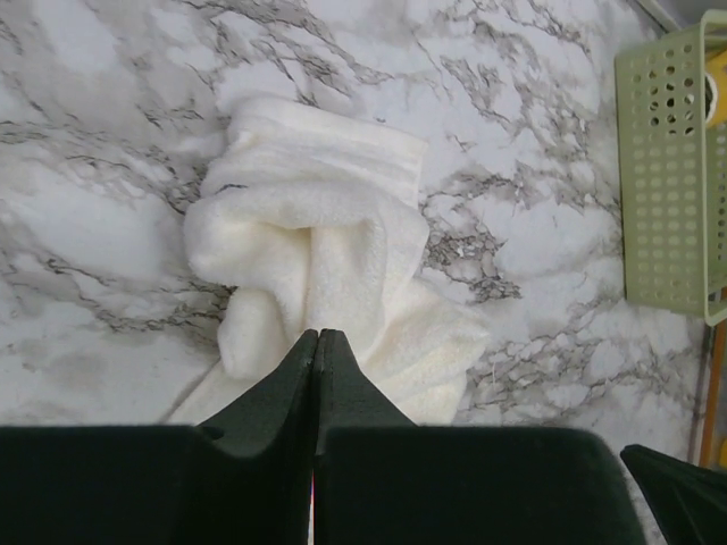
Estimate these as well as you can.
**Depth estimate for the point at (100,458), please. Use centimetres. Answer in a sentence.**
The camera is separated from the point at (100,458) by 3.2 centimetres.

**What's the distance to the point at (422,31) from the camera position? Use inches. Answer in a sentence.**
The range from the camera to the point at (422,31) is 14.6 inches.

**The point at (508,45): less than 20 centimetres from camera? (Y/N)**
N.

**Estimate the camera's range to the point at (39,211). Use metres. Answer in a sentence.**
The point at (39,211) appears at a camera distance of 0.241 metres.

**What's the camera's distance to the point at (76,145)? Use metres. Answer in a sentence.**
In camera coordinates, the point at (76,145) has a depth of 0.248 metres.

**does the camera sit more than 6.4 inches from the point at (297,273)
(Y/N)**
Y.

